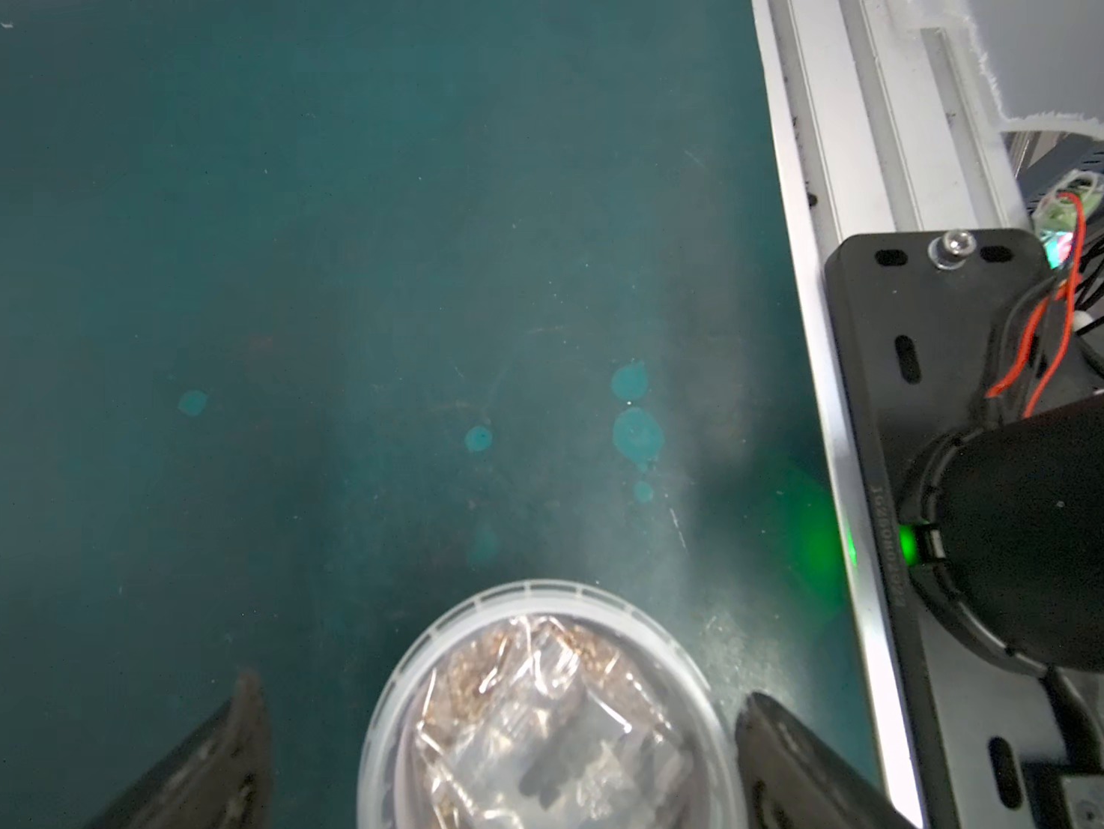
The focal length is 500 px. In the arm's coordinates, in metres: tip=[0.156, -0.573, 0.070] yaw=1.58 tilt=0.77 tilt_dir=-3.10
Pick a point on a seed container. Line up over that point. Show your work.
Seed container: pixel (552, 746)
Where the gripper would land: (504, 720)
Offset right in the image ≈ 0.009 m
Offset up in the image ≈ -0.003 m
Image right, in the arm's axes = (cos(yaw), sin(yaw)) = (cos(1.58), sin(1.58)) = (-0.009, 1.000)
Image up, in the arm's axes = (-sin(yaw), cos(yaw)) = (-1.000, -0.009)
Move = offset right · image right + offset up · image up = 0.009 · (-0.009, 1.000) + (-0.003) · (-1.000, -0.009) = (0.003, 0.009) m
New position = tip + move = (0.156, -0.573) + (0.003, 0.009) = (0.159, -0.564) m
Distance to move = √(0.003² + 0.009²) = 0.009 m
Lined up before the move (within 0.02 m)? 0.009 < 0.02, so yes
